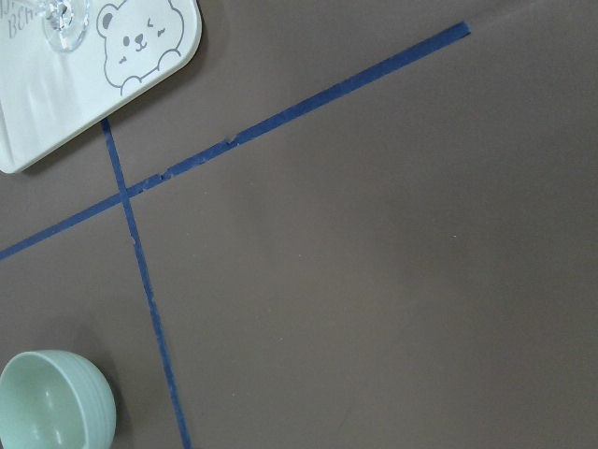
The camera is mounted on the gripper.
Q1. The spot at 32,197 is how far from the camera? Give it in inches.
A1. I'd estimate 18.8 in.

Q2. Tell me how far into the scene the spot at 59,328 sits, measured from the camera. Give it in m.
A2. It's about 0.464 m away.

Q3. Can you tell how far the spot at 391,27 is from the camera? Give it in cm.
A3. The spot at 391,27 sits about 29.4 cm away.

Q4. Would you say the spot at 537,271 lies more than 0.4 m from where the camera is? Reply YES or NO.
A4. NO

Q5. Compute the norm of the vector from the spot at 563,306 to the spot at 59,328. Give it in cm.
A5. Around 46.9 cm, point to point.

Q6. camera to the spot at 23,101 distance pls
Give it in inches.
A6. 18.7 in or so.

